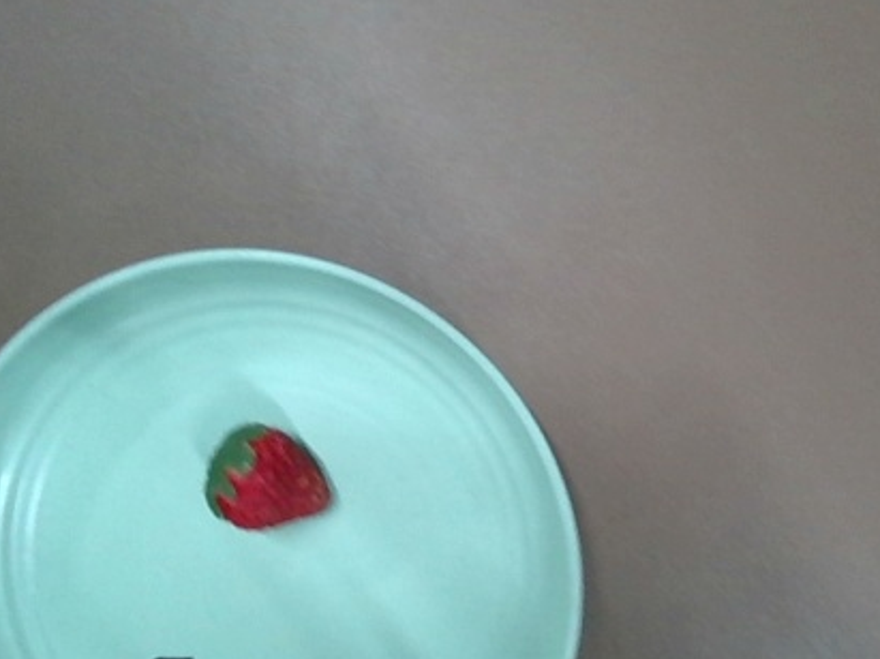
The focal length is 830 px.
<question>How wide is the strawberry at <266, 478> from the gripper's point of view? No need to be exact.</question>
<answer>I'd say 3 centimeters.</answer>
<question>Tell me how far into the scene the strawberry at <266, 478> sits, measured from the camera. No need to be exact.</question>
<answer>It's roughly 24 centimeters from the lens.</answer>
